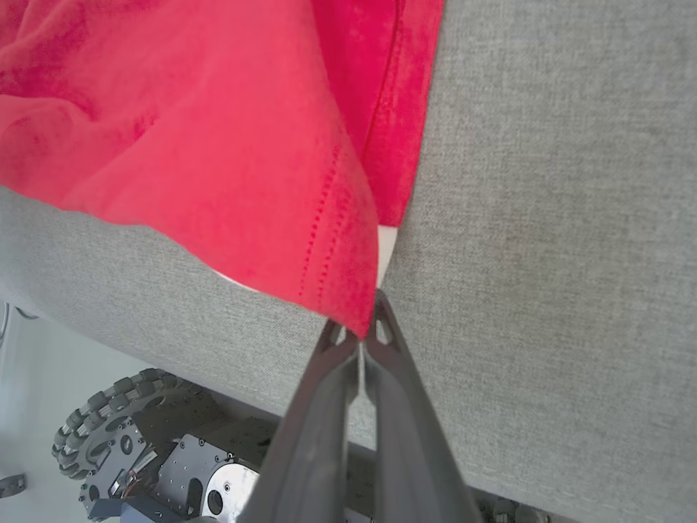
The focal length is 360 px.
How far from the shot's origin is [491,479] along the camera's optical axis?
104 mm

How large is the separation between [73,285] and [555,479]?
24.4 centimetres

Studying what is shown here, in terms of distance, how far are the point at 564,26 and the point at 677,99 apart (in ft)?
0.11

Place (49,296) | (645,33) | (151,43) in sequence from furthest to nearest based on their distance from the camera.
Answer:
(49,296)
(151,43)
(645,33)

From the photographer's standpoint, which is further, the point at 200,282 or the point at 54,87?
the point at 54,87

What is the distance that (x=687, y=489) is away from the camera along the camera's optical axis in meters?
0.08

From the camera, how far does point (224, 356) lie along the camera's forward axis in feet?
0.52

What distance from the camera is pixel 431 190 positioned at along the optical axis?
10.5 centimetres

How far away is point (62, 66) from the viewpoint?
0.17m

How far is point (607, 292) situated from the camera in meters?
0.09

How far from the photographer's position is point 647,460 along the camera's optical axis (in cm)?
8.3

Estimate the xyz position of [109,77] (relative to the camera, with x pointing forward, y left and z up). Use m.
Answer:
(0.162, 0.107, 0.083)

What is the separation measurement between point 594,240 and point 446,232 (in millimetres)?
38

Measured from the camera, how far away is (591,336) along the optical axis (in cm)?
8.7

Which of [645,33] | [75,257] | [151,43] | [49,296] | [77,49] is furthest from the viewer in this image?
[49,296]

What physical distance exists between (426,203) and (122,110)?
143 millimetres

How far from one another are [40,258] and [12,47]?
0.378ft

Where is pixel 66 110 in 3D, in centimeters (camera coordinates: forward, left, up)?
(17.0, 13.2, 7.1)

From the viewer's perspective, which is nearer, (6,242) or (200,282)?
(200,282)

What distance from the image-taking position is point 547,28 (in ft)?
0.29

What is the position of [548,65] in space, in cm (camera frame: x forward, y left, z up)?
(8.9, -5.3, 5.2)

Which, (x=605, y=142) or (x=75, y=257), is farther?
(x=75, y=257)
